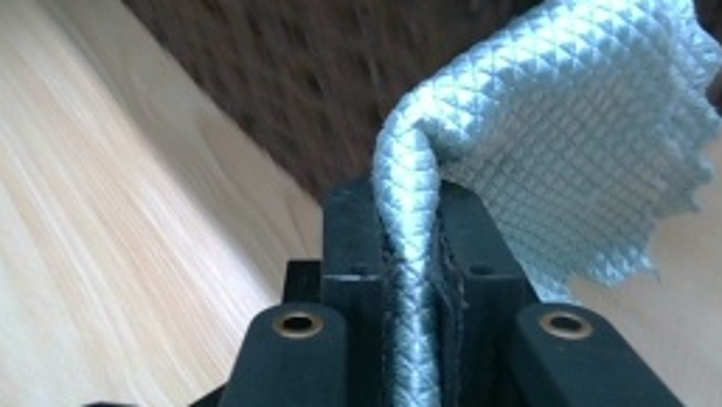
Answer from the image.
Distance of point (582,35) from the lens? Measure in cm.
About 9.5 cm
Please report the distance between the lens and point (580,256). Measure in cm.
About 16.3 cm
Is point (1,262) less than 10 cm away from where the picture was taken?
No
